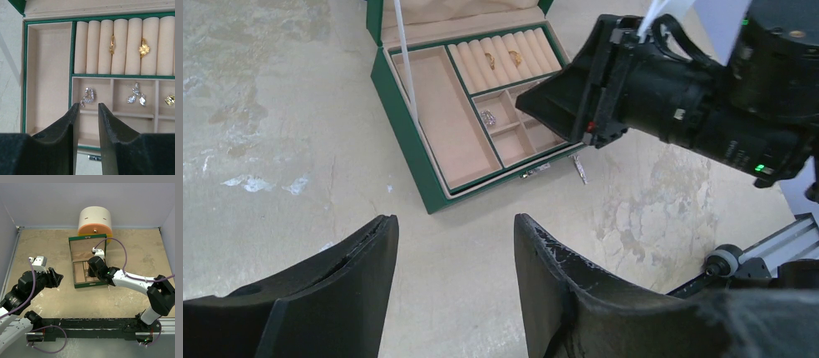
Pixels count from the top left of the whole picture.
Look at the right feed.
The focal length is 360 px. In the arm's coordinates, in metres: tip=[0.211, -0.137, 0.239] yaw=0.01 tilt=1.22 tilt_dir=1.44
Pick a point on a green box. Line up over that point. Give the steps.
Green box: pixel (405, 146)
Spot straight below the gripper: (377, 263)
Gap right in the picture ≈ 0.014 m
Gap up in the picture ≈ 0.119 m
Picture right, in the arm's axes = (cos(yaw), sin(yaw)) = (cos(0.01), sin(0.01)) = (1.000, 0.010)
Picture up, in the arm's axes = (-sin(yaw), cos(yaw)) = (-0.010, 1.000)
Move = gap right × picture right + gap up × picture up = 0.014 × (1.000, 0.010) + 0.119 × (-0.010, 1.000) = (0.013, 0.119) m
Goal = tip + move = (0.211, -0.137) + (0.013, 0.119) = (0.224, -0.018) m
Distance to move = √(0.013² + 0.119²) = 0.120 m
Already lined up (within 0.02 m)? 0.120 ≥ 0.02, so no
